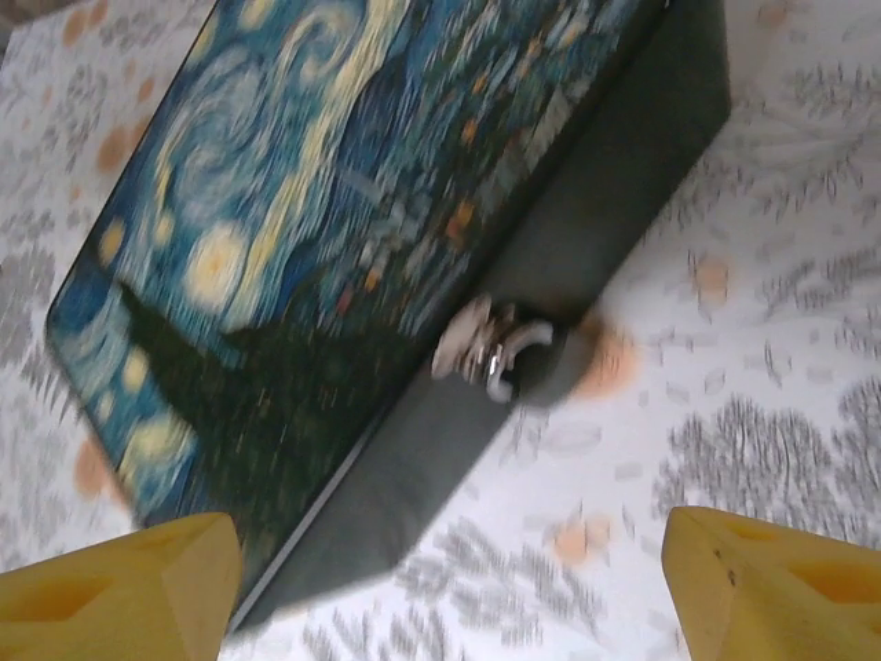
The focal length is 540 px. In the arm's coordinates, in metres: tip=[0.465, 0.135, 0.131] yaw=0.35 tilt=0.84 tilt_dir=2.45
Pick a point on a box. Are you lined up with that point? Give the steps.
Box: at (344, 207)
Spot straight below the gripper: (607, 501)
Error right in the picture ≈ -0.048 m
Error up in the picture ≈ 0.087 m
Picture right, in the arm's axes = (cos(yaw), sin(yaw)) = (cos(0.35), sin(0.35)) = (0.939, 0.343)
Picture up, in the arm's axes = (-sin(yaw), cos(yaw)) = (-0.343, 0.939)
Move = error right × picture right + error up × picture up = -0.048 × (0.939, 0.343) + 0.087 × (-0.343, 0.939) = (-0.075, 0.065) m
Target = tip + move = (0.465, 0.135) + (-0.075, 0.065) = (0.390, 0.200) m
Distance to move = √((-0.075)² + 0.065²) = 0.099 m
Lined up (within 0.02 m)? 0.099 ≥ 0.02, so no
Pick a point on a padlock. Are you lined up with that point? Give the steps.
Padlock: at (516, 355)
Spot straight below the gripper: (607, 501)
Error right in the picture ≈ -0.010 m
Error up in the picture ≈ 0.044 m
Picture right, in the arm's axes = (cos(yaw), sin(yaw)) = (cos(0.35), sin(0.35)) = (0.939, 0.343)
Picture up, in the arm's axes = (-sin(yaw), cos(yaw)) = (-0.343, 0.939)
Move = error right × picture right + error up × picture up = -0.010 × (0.939, 0.343) + 0.044 × (-0.343, 0.939) = (-0.024, 0.038) m
Target = tip + move = (0.465, 0.135) + (-0.024, 0.038) = (0.441, 0.173) m
Distance to move = √((-0.024)² + 0.038²) = 0.045 m
Lined up (within 0.02 m)? 0.045 ≥ 0.02, so no
